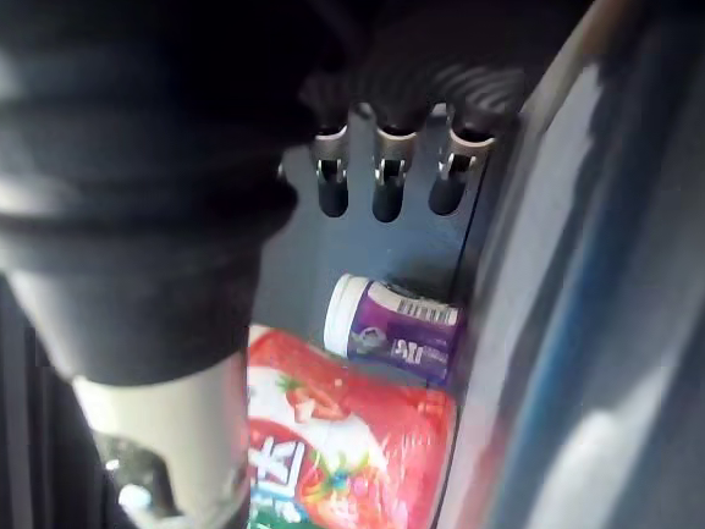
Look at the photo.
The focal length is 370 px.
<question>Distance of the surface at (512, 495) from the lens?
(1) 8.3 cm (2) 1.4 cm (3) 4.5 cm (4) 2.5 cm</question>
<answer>(1)</answer>
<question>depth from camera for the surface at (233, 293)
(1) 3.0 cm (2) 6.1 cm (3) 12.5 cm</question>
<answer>(2)</answer>
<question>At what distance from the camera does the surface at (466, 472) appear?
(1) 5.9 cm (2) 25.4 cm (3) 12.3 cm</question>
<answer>(3)</answer>
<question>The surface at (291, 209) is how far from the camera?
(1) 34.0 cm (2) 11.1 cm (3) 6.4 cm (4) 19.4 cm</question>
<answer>(3)</answer>
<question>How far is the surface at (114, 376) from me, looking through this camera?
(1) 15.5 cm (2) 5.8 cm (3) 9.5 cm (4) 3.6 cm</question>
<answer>(2)</answer>
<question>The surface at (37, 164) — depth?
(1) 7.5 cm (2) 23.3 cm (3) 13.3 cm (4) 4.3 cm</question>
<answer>(4)</answer>
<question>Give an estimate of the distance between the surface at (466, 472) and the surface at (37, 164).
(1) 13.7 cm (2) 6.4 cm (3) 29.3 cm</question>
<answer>(1)</answer>
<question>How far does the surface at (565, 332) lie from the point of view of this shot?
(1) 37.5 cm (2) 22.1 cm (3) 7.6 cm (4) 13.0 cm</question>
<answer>(3)</answer>
